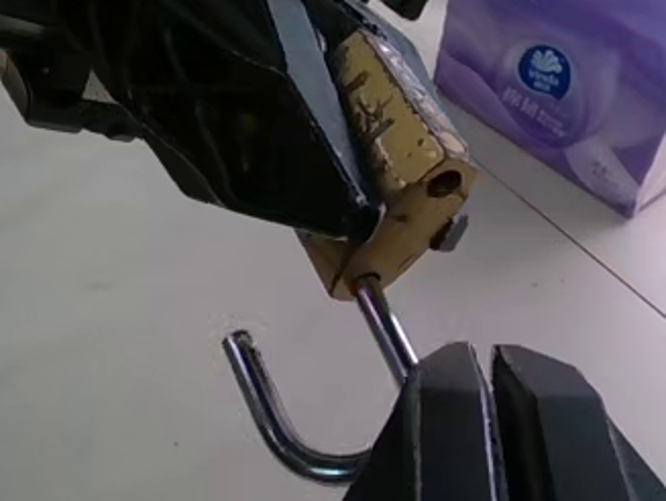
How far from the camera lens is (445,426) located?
0.071 metres

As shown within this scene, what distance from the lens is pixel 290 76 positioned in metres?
0.099

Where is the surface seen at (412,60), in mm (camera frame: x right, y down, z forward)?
(11, -27, 117)

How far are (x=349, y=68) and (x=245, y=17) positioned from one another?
1.4 centimetres

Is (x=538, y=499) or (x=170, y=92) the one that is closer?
(x=538, y=499)

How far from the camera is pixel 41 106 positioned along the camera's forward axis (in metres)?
0.136

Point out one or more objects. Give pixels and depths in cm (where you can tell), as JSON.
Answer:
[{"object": "brass padlock", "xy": [394, 161], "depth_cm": 9.9}, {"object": "silver shackle", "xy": [263, 412]}, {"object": "purple tissue pack", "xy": [628, 47], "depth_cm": 33.0}]

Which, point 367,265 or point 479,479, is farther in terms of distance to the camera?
point 367,265

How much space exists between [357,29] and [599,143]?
266 mm

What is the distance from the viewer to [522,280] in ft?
1.072

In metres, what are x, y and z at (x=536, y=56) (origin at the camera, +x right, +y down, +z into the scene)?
(0.091, -0.086, 0.362)

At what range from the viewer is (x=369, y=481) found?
69 millimetres

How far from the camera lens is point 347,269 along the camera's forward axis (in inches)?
4.12

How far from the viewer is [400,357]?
0.106 metres

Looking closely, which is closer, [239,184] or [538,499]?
[538,499]

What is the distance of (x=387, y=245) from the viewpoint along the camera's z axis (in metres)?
0.104

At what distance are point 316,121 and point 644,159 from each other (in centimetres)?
27.9
